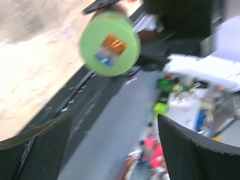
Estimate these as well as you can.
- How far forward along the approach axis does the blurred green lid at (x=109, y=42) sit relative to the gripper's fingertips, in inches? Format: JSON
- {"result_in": 1.1}
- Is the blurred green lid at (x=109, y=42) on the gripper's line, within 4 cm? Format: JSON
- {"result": false}
